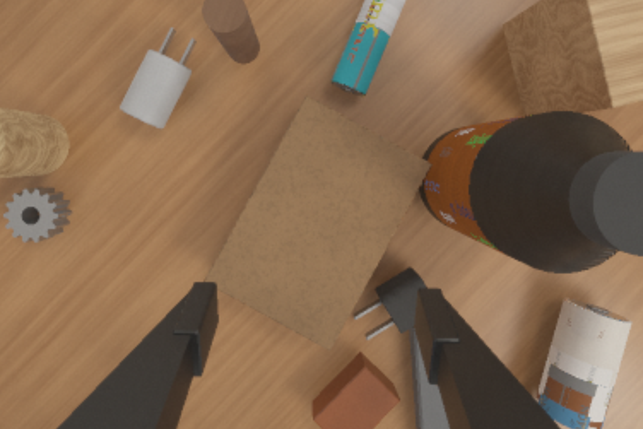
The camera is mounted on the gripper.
The gap between the jaw tips and the plug at (395, 301) is about 12.5 centimeters.
The fingertips would come level with the bottle after a forward move of 2.4 centimeters.
Lining up the fingers on the plug at (158, 86) means moving them 8.5 centimeters left and 4.0 centimeters up.
The axial distance from the jaws to the battery at (373, 29) is 15.0 centimeters.
The gap from the gripper tips to the box at (318, 223) is around 11.0 centimeters.
In the camera picture, the vertical way to aim at the bottle is up.
